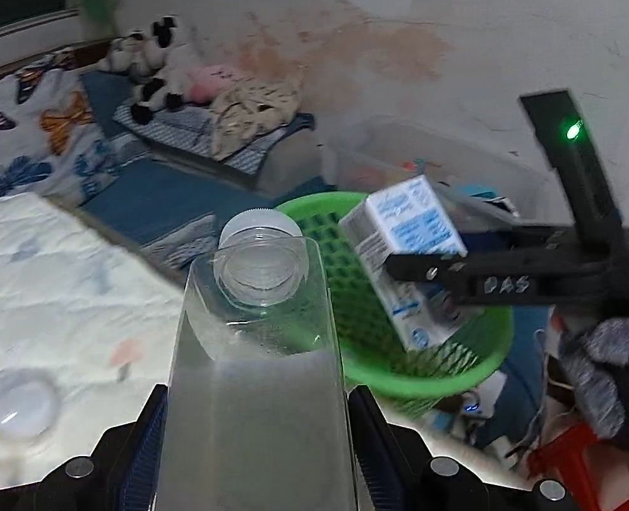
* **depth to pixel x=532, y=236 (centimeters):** 23
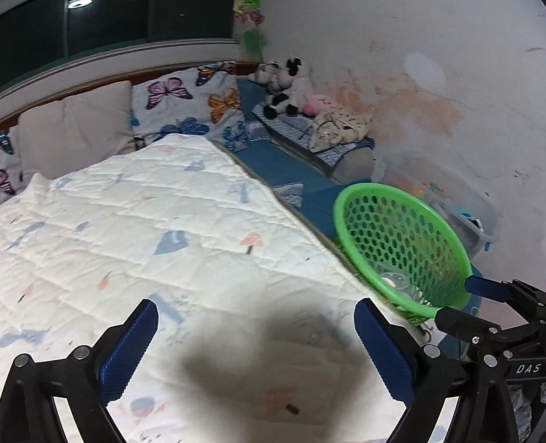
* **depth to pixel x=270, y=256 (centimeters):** 28
